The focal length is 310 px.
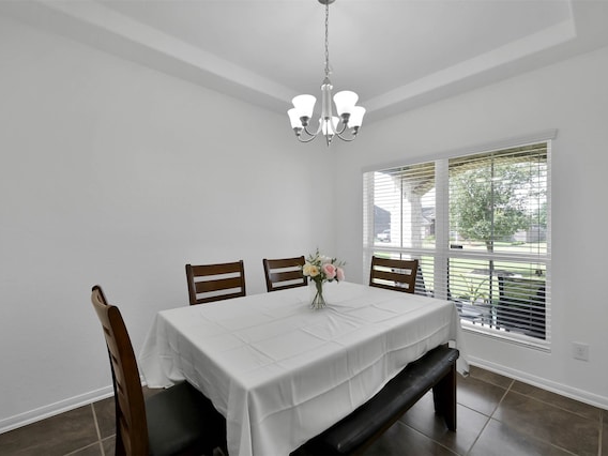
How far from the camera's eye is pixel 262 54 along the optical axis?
2477 mm

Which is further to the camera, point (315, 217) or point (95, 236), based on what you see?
point (315, 217)

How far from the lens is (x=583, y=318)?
2.22 metres

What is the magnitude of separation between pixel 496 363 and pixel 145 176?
331 centimetres

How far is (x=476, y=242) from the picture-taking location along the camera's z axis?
2759 mm

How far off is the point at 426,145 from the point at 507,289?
1527 mm

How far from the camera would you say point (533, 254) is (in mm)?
2455

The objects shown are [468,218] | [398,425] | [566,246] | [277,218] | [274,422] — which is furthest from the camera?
[277,218]

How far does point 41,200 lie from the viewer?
199 cm

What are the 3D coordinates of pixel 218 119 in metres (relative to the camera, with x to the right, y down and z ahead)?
(-0.80, -1.02, 2.86)

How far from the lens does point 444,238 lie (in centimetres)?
298

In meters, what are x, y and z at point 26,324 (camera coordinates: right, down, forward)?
(-1.77, 0.62, 1.94)

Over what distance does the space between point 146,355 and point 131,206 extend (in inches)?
48.0

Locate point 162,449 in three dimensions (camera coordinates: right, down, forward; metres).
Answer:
(-0.50, 0.78, 1.08)

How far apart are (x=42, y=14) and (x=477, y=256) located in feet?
11.9

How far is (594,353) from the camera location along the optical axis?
2.18m

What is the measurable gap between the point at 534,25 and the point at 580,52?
436 mm

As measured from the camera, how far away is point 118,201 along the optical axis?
2.29 m

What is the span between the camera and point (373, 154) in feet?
11.7

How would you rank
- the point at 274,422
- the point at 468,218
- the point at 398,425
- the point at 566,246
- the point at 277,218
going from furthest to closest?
the point at 277,218, the point at 468,218, the point at 566,246, the point at 398,425, the point at 274,422

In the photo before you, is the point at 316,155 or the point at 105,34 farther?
the point at 316,155

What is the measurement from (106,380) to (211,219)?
145 centimetres

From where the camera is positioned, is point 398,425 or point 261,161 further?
point 261,161
